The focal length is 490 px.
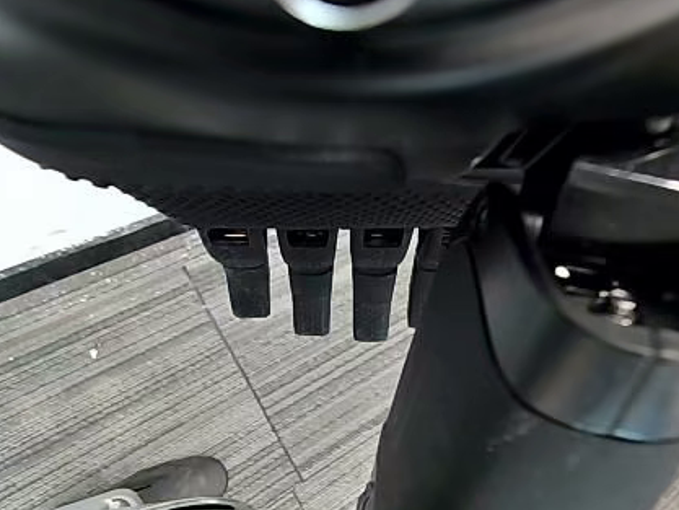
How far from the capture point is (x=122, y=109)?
54 millimetres

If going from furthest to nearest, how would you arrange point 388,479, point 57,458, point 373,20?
point 57,458 → point 388,479 → point 373,20

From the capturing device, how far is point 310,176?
60 mm

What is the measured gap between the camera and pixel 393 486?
7.7cm

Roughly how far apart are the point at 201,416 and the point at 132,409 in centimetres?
7.1

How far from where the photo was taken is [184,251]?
0.589 meters

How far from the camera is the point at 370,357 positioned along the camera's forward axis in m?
0.633

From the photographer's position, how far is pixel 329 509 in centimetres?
55.5

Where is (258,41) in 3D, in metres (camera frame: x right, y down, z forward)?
(-0.008, -0.020, 0.050)

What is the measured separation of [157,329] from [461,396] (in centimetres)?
54.0

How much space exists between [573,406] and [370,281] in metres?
0.090

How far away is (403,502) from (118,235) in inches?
21.67

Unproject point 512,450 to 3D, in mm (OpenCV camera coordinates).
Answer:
(21, 24, 59)

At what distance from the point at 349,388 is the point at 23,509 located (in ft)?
1.186

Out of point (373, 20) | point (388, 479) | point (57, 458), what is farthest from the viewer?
point (57, 458)

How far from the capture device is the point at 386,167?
0.191ft

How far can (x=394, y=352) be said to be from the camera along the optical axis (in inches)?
25.53

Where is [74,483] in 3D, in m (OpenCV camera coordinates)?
(-0.268, 0.230, 0.480)

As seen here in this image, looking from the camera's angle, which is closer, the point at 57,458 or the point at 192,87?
the point at 192,87

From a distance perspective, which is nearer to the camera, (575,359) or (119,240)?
(575,359)

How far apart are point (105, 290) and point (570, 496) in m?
0.564

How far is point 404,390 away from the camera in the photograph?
0.249ft

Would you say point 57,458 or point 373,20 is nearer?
point 373,20
